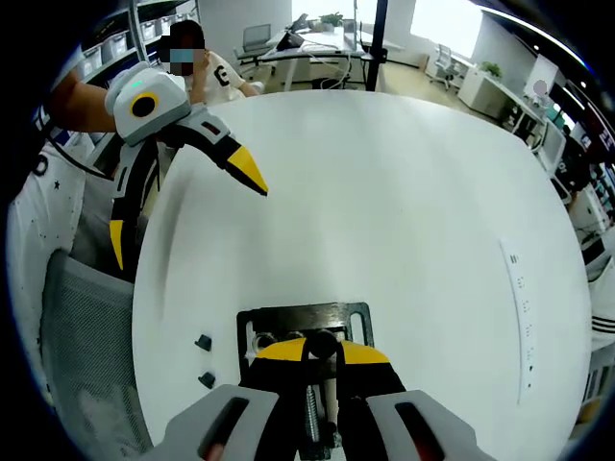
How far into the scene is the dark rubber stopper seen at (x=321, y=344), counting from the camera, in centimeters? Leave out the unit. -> 10.4
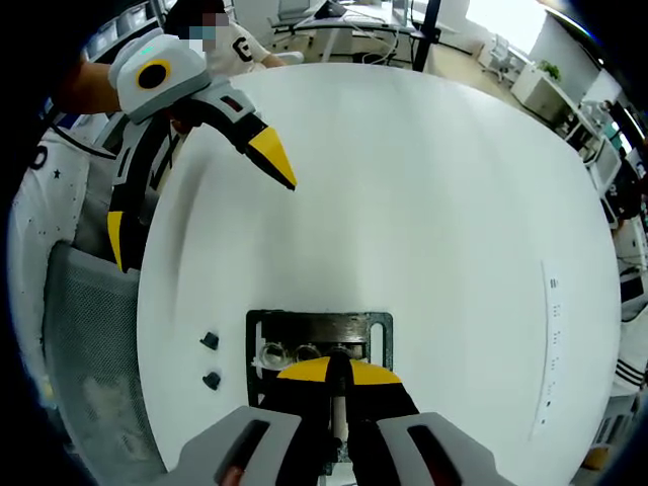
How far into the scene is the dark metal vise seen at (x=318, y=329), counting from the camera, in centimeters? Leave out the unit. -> 14.7
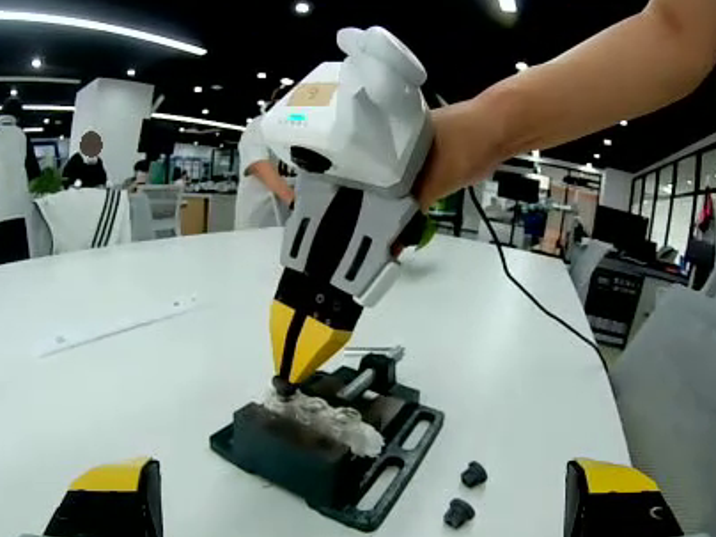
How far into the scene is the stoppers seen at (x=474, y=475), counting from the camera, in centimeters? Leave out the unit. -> 22.7
